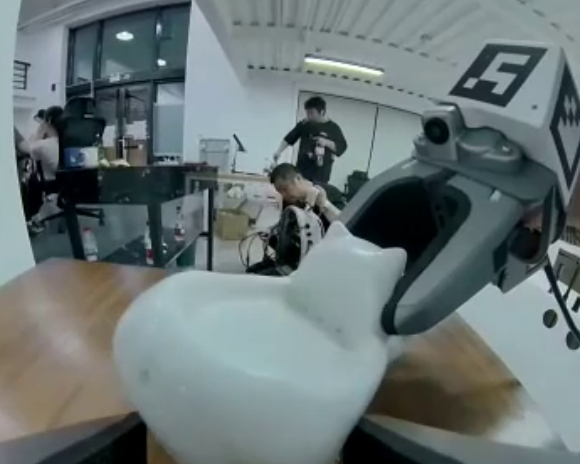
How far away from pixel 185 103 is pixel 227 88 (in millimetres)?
976

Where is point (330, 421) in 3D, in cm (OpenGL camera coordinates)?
(1.9, -7.2, -8.2)

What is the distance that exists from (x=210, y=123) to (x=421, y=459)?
20.376 ft

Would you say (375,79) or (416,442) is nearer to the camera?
(416,442)

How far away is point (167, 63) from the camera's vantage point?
202.76 inches

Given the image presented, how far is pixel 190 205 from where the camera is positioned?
5.724 ft

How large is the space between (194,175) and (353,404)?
143.1cm

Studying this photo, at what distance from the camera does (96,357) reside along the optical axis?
0.467 ft

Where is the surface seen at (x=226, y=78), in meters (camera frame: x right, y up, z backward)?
(-1.259, 3.402, -5.244)

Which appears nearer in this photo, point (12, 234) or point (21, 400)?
point (21, 400)

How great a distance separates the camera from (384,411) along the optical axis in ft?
0.486

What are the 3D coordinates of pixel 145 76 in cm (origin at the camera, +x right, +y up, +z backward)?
(-317.8, 385.5, -518.9)

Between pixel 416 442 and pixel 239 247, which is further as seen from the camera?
pixel 239 247

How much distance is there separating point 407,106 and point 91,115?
6.268 metres

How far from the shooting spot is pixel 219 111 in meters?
5.419

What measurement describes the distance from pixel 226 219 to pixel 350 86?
453.2 centimetres

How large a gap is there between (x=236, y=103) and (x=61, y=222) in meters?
4.575

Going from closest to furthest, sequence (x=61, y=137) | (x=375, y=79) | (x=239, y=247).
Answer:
(x=61, y=137), (x=239, y=247), (x=375, y=79)

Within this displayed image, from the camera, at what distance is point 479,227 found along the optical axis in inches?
4.52

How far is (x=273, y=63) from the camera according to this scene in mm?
5038

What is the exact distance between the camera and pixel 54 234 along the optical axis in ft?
5.703

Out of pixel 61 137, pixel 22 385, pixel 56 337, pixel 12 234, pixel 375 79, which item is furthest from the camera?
pixel 375 79

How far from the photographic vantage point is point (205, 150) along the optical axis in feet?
18.127
